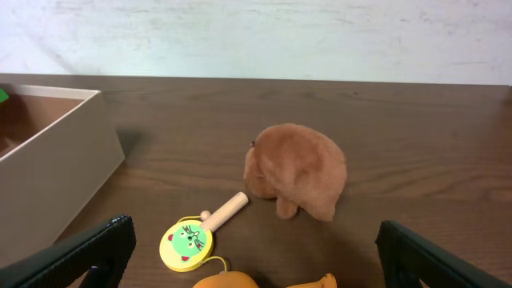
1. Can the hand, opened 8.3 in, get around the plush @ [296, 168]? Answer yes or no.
yes
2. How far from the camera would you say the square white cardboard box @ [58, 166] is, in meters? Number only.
0.248
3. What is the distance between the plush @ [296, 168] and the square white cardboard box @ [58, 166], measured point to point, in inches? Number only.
9.0
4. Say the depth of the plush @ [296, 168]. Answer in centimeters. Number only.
24.5
